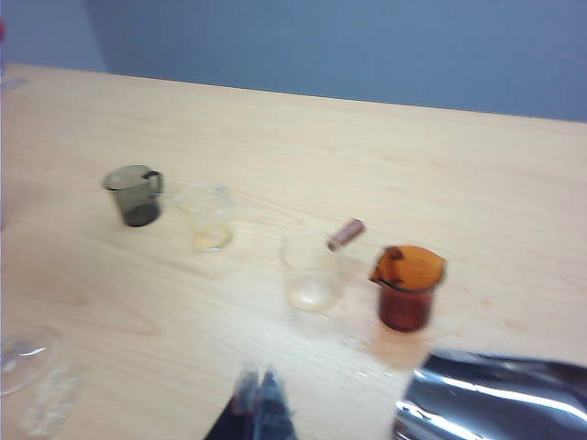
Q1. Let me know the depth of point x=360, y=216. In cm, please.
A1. 52.3 centimetres

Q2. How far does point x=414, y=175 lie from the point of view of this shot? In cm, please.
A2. 58.6 centimetres

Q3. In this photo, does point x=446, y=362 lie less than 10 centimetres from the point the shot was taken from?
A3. No

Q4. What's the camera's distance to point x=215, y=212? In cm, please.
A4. 55.5 centimetres

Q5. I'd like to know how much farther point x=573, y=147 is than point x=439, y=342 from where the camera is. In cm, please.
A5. 23.8 centimetres

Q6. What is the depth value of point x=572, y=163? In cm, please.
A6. 57.7 centimetres

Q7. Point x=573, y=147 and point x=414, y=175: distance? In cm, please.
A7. 24.4 centimetres

